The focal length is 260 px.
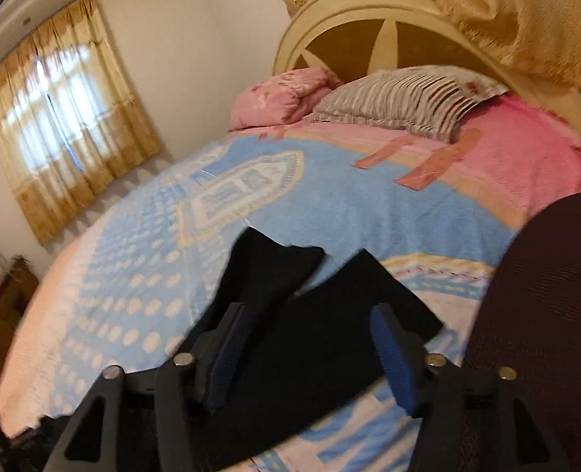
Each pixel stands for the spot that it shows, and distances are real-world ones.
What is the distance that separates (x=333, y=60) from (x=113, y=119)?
1791 millimetres

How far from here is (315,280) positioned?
278 millimetres

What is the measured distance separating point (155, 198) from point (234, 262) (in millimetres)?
724

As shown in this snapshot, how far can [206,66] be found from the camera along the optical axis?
186.0cm

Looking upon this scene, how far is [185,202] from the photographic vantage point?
0.667 m

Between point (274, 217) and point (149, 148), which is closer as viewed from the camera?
point (274, 217)

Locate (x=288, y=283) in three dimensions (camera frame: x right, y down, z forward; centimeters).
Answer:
(-0.3, 5.2, 28.2)

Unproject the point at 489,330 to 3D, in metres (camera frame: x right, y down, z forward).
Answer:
(0.162, 0.078, 0.157)

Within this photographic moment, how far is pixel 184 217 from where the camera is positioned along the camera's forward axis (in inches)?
22.97

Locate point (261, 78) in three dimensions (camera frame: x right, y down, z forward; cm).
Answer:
(-23.6, -120.1, 171.6)

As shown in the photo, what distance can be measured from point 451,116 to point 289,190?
1.242 feet

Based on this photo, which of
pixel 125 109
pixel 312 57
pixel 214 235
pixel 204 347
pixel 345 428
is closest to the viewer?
pixel 204 347

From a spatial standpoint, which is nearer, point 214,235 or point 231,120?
point 214,235

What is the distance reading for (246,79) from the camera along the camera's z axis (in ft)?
6.435

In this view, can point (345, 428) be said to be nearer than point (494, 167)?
Yes

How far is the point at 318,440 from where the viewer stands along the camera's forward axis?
0.160 meters

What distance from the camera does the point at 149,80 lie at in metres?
1.685

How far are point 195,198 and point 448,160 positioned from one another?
59.5 cm

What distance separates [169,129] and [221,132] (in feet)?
1.570

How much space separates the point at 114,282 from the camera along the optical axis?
470 mm

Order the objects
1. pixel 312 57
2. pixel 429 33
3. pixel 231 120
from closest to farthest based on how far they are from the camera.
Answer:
pixel 429 33
pixel 312 57
pixel 231 120

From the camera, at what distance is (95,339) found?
13.23 inches

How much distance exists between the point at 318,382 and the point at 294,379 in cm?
2.1
